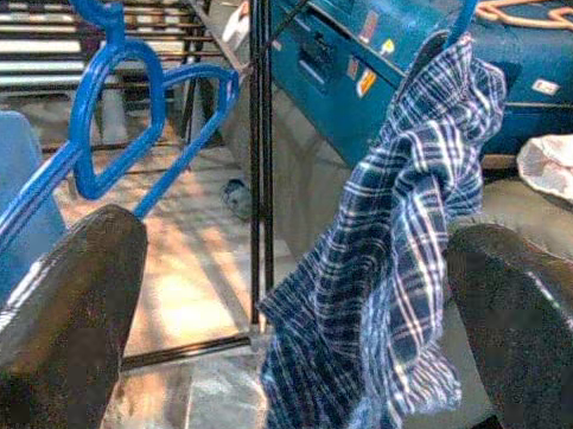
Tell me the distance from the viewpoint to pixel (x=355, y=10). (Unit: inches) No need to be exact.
27 in, roughly.
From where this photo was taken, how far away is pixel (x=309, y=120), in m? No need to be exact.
Roughly 0.87 m.
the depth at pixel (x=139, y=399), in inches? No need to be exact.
Approximately 35 in.
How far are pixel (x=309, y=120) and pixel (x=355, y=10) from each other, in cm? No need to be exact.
Close to 23 cm.
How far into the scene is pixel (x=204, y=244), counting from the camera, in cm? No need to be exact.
About 125 cm.
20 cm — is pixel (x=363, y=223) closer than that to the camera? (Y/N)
N
